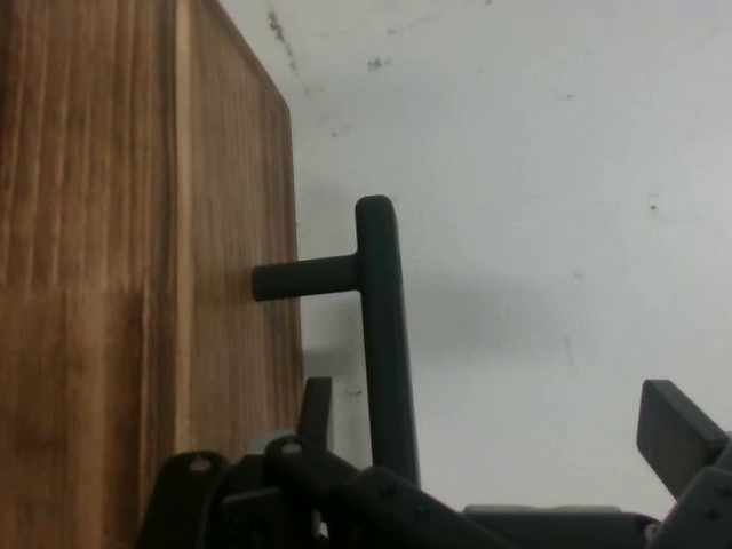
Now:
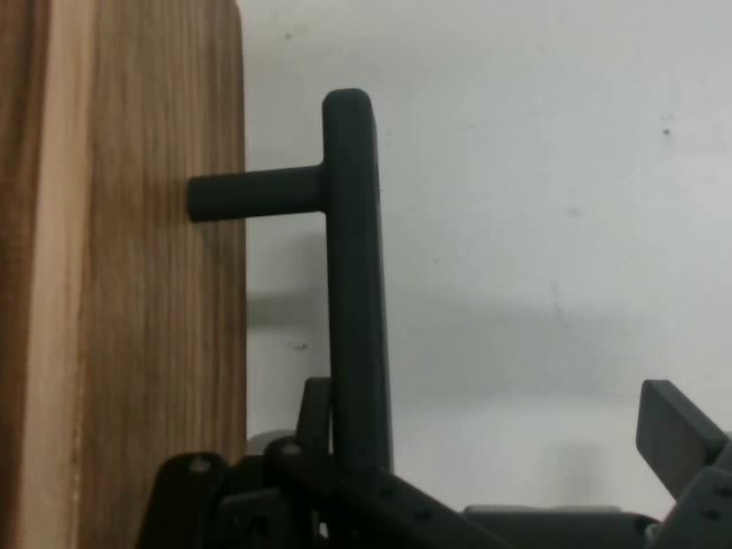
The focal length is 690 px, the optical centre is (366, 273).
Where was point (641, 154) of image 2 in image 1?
[631, 226]
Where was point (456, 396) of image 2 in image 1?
[487, 432]
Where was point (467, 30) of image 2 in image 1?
[482, 126]
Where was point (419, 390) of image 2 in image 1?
[455, 428]
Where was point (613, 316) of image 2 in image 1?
[614, 362]
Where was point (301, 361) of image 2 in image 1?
[357, 405]
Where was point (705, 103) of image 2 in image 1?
[683, 182]
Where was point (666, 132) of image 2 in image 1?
[652, 207]
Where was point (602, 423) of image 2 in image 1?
[609, 452]
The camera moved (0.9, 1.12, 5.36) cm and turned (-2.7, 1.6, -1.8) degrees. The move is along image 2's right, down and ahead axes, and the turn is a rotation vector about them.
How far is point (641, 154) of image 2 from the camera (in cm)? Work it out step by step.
Match in image 1: (631, 226)
Lens distortion: small
With the camera's turn undone = (631, 226) rotated by (2.7, -1.6, 1.8) degrees = (612, 202)
Disparity in y = 202 - 154 = 48 px
Pixels from centre = 202 - 273 = -71 px
Depth = (focal length * move down - pixels from centre * move ahead) / disparity = (690 * 1.12 - (-71) * 5.36) / 48 = (772.8 - (-380.56)) / 48 = 1153.36 / 48 = 24.0 cm
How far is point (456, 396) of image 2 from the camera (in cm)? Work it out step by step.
Match in image 1: (487, 432)
Lens distortion: small
With the camera's turn undone = (487, 432) rotated by (2.7, -1.6, 1.8) degrees = (462, 401)
Disparity in x = 462 - 456 = 6 px, too small to triangulate
Estimated depth: about 24.2 cm
